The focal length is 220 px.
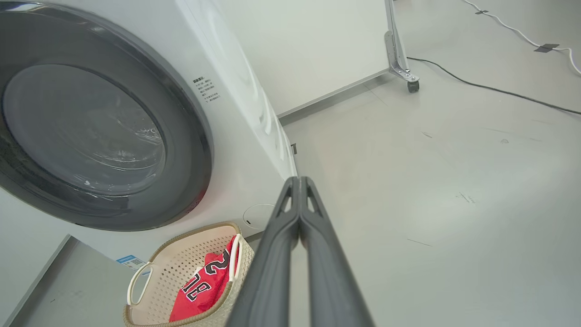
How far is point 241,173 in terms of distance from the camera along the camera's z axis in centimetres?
52.9

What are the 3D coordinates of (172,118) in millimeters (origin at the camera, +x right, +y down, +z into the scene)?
(-214, -114, 397)

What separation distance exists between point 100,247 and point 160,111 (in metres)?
0.517

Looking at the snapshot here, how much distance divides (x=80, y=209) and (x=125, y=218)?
109mm

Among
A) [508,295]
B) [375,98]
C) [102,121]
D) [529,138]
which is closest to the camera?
[508,295]

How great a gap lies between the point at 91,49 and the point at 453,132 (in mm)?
890

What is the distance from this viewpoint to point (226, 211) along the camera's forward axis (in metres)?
0.598

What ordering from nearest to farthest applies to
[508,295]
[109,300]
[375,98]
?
[508,295] < [109,300] < [375,98]

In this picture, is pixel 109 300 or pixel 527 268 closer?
pixel 527 268

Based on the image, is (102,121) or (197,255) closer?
(102,121)

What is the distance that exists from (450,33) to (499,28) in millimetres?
232

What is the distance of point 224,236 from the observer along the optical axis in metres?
0.607

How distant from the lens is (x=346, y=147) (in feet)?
2.807

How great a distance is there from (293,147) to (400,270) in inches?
26.86

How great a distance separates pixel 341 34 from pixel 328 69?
143 mm

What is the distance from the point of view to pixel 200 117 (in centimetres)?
40.9

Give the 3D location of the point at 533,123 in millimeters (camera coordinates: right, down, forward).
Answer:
(670, -162, 583)

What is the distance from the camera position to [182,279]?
25.52 inches

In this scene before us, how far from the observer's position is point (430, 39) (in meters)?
1.235

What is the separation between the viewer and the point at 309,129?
107.1 centimetres

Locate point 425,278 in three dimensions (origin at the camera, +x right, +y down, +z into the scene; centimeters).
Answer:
(27.0, 19.5, 44.2)

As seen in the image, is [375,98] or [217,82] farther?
[375,98]

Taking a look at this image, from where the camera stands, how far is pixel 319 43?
945mm
